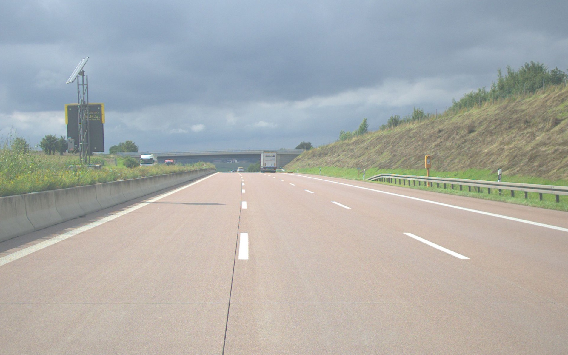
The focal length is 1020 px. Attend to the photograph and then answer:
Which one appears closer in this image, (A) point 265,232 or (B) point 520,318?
(B) point 520,318

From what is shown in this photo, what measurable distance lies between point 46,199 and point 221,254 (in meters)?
8.60

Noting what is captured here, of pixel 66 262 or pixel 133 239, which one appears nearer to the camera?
pixel 66 262

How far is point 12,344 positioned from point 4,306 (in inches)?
90.5

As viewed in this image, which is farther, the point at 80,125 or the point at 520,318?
the point at 80,125

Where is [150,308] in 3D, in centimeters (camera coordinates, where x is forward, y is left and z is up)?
(1050, 137, -134)

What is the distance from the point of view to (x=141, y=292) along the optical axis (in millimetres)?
11790

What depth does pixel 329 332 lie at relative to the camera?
917 cm

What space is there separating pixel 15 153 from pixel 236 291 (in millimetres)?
15196

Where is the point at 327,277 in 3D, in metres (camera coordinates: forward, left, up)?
(13.34, -0.56, -1.30)

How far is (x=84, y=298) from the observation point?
36.9ft

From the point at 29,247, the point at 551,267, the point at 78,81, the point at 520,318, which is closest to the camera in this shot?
the point at 520,318

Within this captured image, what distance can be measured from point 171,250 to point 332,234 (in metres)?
4.85

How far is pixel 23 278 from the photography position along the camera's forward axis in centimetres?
1320

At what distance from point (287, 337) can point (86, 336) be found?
1745 mm

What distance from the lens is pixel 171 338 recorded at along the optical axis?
8.69 m

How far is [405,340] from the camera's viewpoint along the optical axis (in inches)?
346

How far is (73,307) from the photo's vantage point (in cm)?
1061

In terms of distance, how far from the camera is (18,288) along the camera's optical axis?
12.1m

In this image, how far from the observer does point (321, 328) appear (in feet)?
30.5

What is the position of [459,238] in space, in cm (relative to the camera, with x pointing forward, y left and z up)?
(2033, -348, -121)

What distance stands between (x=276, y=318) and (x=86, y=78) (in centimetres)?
3077

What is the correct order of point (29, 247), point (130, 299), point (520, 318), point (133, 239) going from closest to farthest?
point (520, 318) → point (130, 299) → point (29, 247) → point (133, 239)
